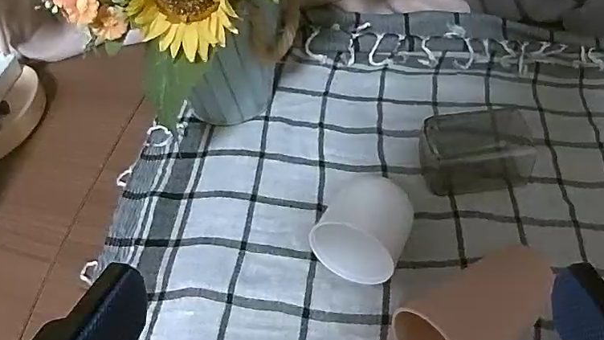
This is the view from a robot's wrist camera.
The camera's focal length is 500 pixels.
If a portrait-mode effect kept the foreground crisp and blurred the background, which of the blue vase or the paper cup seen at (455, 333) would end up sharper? the paper cup
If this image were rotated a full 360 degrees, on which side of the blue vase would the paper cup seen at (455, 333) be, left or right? right
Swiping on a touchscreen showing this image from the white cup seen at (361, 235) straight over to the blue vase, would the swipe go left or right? left
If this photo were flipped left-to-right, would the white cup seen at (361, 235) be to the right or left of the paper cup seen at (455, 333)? right
